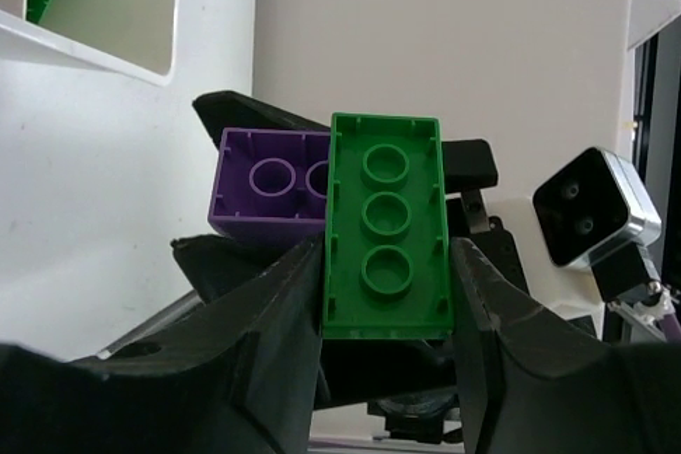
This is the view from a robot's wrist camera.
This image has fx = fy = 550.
The purple lego seen at (269, 202) lies at roughly 163 millimetres from the camera.
The depth at the green brick seen at (388, 233) is 139 millimetres.
The estimated width of the green brick seen at (388, 233) is 31 millimetres.
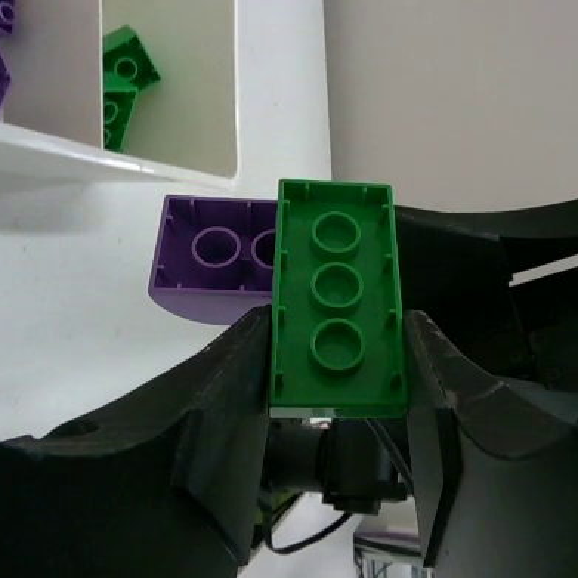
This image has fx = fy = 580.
The green brick seen at (339, 306) lies at roughly 140 millimetres from the camera.
The depth at the green lego seen at (124, 55) is 328 millimetres.
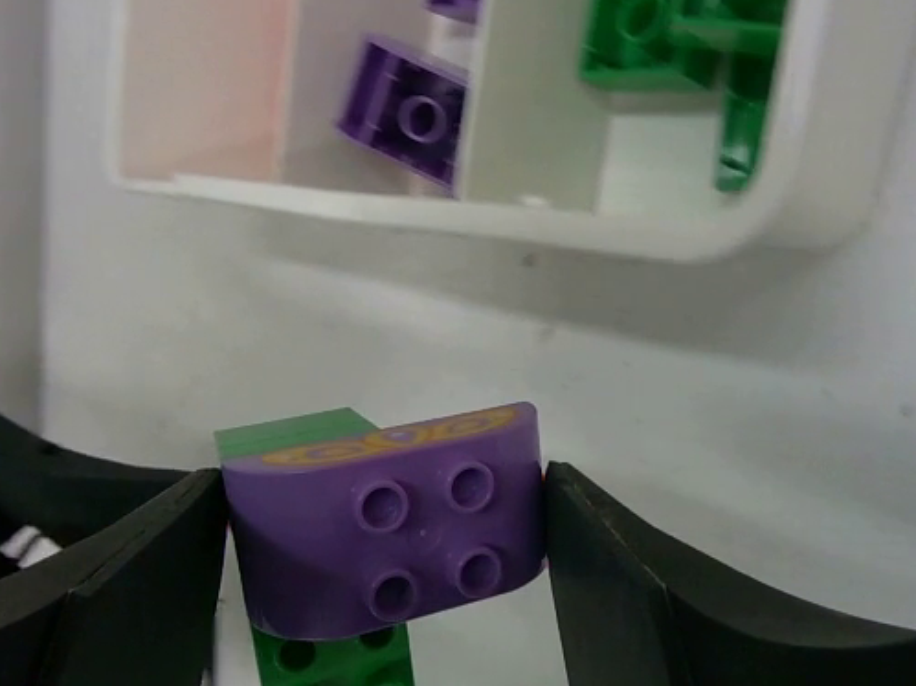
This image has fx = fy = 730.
The purple lego seen at (379, 529) lies at roughly 124 millimetres from the camera.
The depth at the green lego seen at (626, 55) is 196 millimetres.
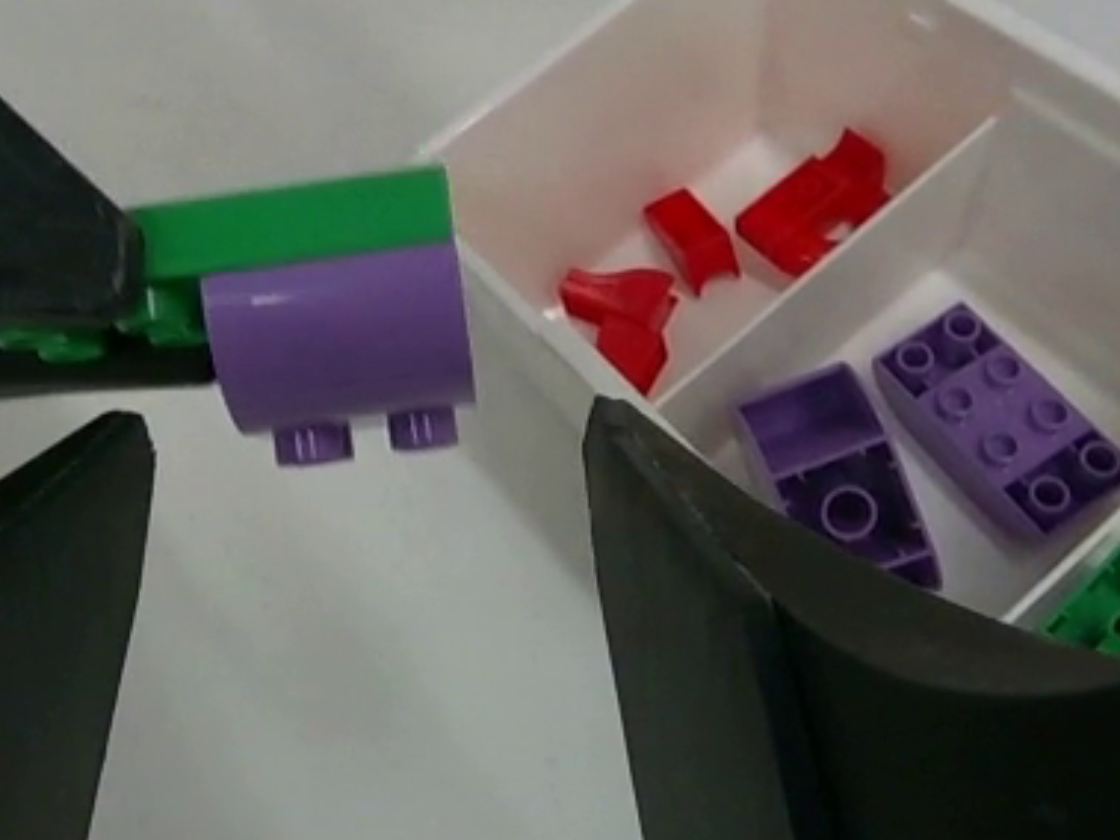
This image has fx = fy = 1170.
The green brick seen at (202, 241) lies at roughly 144 millimetres from the camera.
The depth at the purple lego seen at (982, 412) is 304 millimetres.
